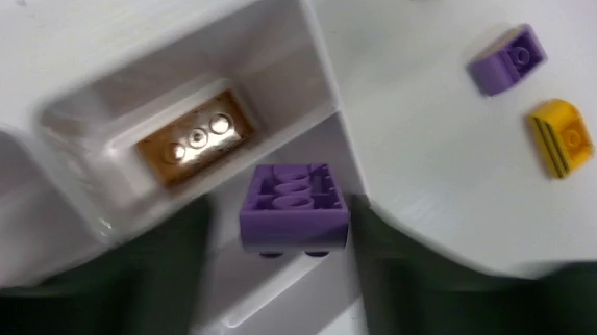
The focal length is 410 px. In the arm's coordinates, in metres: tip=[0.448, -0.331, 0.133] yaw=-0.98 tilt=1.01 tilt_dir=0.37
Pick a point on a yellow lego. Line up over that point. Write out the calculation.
Yellow lego: at (564, 140)
Spot straight below the gripper: (277, 201)
Gap right in the picture: about 0.273 m
Gap up in the picture: about 0.042 m
Picture right, in the arm's axes = (cos(yaw), sin(yaw)) = (cos(-0.98), sin(-0.98)) = (0.557, -0.830)
Picture up, in the arm's axes = (-sin(yaw), cos(yaw)) = (0.830, 0.557)
Move = gap right * picture right + gap up * picture up = 0.273 * (0.557, -0.830) + 0.042 * (0.830, 0.557) = (0.187, -0.203) m
New position = tip + move = (0.448, -0.331) + (0.187, -0.203) = (0.635, -0.534) m
Distance to move = sqrt(0.187^2 + (-0.203)^2) = 0.276 m
Lined up already (within 0.02 m)? 0.276 >= 0.02, so no
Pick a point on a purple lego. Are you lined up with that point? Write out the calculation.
Purple lego: at (517, 52)
Spot straight below the gripper: (277, 201)
Gap right in the picture: about 0.221 m
Gap up in the picture: about 0.110 m
Picture right, in the arm's axes = (cos(yaw), sin(yaw)) = (cos(-0.98), sin(-0.98)) = (0.557, -0.830)
Picture up, in the arm's axes = (-sin(yaw), cos(yaw)) = (0.830, 0.557)
Move = gap right * picture right + gap up * picture up = 0.221 * (0.557, -0.830) + 0.110 * (0.830, 0.557) = (0.214, -0.122) m
New position = tip + move = (0.448, -0.331) + (0.214, -0.122) = (0.662, -0.453) m
Distance to move = sqrt(0.214^2 + (-0.122)^2) = 0.246 m
Lined up (within 0.02 m)? 0.246 >= 0.02, so no
